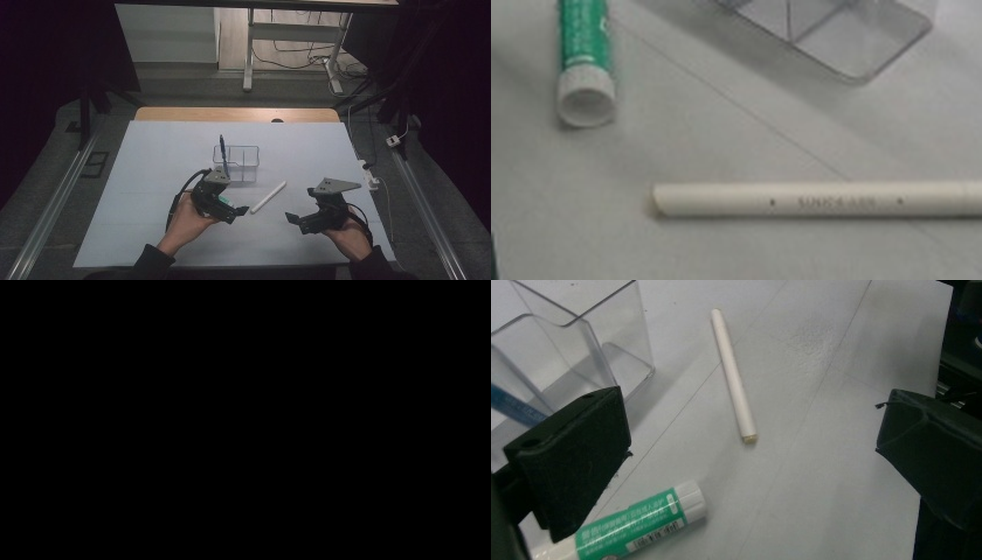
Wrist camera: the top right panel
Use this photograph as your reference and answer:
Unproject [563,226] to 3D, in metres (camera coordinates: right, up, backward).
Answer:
(-0.070, -0.035, -0.240)

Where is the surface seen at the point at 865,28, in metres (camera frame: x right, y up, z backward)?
(0.052, 0.044, -0.247)

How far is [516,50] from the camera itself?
316 millimetres

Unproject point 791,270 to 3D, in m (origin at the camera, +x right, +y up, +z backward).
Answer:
(0.020, -0.048, -0.215)

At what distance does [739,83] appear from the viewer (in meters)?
0.28

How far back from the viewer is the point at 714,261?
221 mm

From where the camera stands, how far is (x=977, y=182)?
0.22m

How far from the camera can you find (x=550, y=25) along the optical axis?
0.33 m

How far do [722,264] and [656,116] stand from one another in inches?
3.32

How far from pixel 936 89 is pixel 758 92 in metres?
0.08

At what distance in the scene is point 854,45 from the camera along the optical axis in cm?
25.7

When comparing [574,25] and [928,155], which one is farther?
[574,25]

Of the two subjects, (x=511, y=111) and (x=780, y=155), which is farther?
(x=511, y=111)

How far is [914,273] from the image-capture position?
0.21 metres

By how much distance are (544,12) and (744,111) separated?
0.14 m

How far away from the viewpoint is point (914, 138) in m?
0.25

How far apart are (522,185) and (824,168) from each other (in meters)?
0.13

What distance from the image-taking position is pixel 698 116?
0.27m

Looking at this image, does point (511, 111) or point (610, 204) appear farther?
point (511, 111)

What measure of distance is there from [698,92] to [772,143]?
0.05 metres

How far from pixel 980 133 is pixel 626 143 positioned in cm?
15.0
